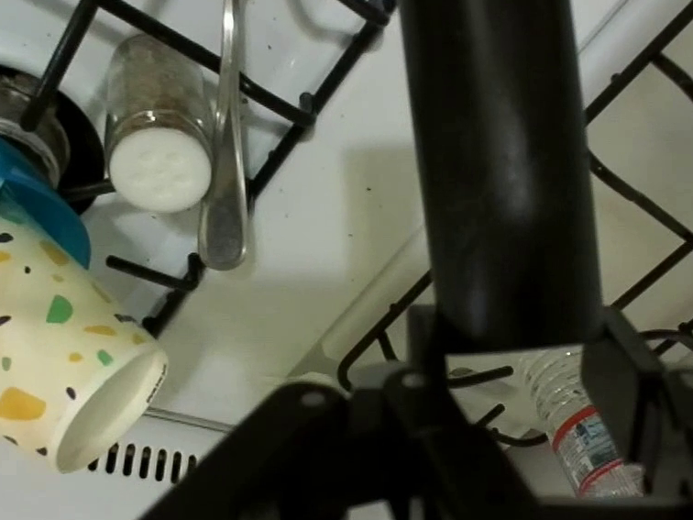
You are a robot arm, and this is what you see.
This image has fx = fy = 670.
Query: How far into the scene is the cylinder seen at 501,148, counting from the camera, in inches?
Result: 5.6 inches from the camera.
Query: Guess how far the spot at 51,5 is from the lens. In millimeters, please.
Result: It's roughly 312 millimeters from the lens.
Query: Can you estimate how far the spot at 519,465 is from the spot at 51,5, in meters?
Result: 0.525 meters or so.
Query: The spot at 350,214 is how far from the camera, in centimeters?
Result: Approximately 40.1 centimeters.
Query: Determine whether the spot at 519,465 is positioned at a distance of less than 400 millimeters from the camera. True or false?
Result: false
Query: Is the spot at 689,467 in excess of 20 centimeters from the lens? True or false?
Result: false
